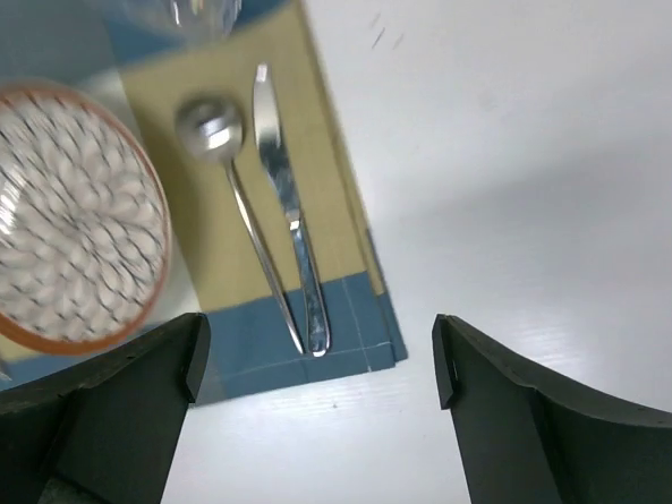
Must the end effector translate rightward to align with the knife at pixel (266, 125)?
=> no
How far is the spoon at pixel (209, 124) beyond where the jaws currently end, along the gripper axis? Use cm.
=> approx. 21.8 centimeters
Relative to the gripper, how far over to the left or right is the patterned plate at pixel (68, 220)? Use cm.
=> 22.5 centimeters to the left
